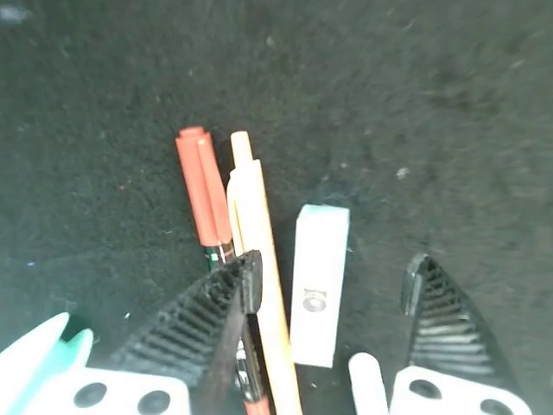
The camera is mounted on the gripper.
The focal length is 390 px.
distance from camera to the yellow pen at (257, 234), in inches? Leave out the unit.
5.5
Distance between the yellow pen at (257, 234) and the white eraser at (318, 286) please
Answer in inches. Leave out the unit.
1.2
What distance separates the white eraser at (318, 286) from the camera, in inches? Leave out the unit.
5.9
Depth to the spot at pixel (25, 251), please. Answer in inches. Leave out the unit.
6.7
